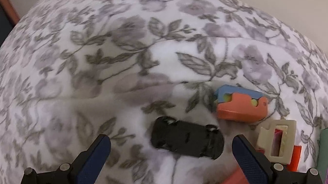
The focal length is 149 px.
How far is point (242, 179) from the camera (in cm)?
12.5
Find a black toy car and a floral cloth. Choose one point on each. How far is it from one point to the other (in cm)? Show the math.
Black toy car: at (187, 140), depth ≈ 13.8 cm
Floral cloth: at (98, 73), depth ≈ 19.0 cm
Gap across the image ≈ 13.8 cm
Depth gap = 19.0 − 13.8 = 5.2 cm
Straight-line distance = √(gap across the image² + depth gap²) = √(13.8² + 5.2²) = 14.7 cm
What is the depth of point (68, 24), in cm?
23.4
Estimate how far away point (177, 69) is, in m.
0.194
